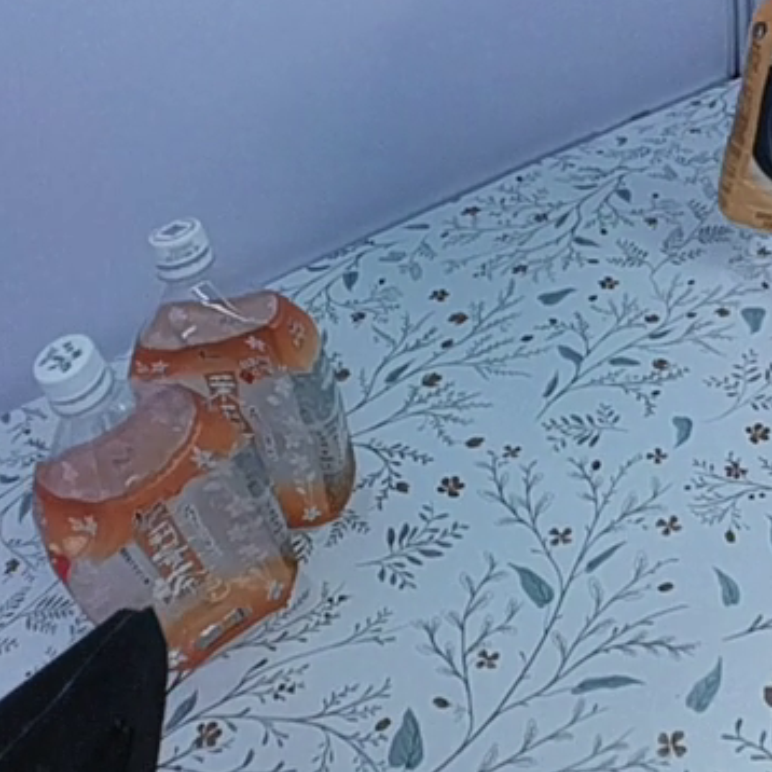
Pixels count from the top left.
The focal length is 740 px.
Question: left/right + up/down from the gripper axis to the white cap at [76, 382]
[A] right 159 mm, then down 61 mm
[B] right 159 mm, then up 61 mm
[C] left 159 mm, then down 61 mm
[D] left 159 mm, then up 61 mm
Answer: [C]

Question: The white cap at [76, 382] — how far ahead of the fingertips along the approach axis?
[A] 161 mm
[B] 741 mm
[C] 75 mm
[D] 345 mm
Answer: [A]

